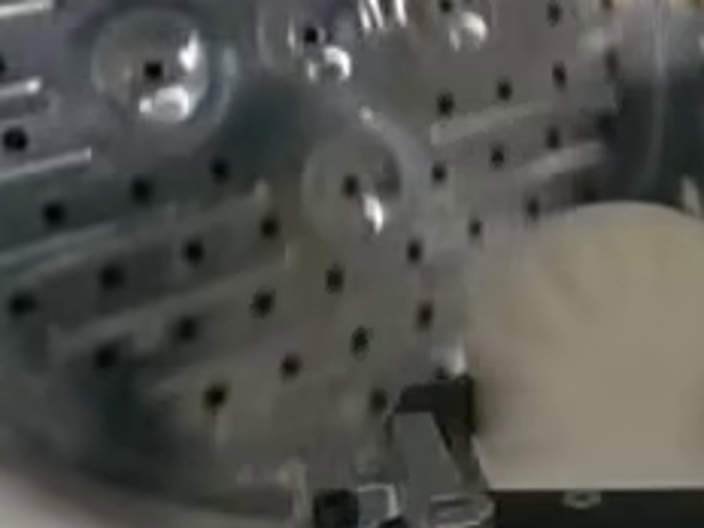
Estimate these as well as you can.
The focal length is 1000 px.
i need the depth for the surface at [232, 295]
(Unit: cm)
Close to 33.6 centimeters.
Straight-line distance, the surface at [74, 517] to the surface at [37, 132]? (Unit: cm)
Roughly 11.2 centimeters.
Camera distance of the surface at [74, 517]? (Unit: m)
About 0.273 meters from the camera.
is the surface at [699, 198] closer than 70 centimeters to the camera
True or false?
true
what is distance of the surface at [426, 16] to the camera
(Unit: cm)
It's about 34.7 centimeters away.
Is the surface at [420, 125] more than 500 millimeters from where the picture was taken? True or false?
false
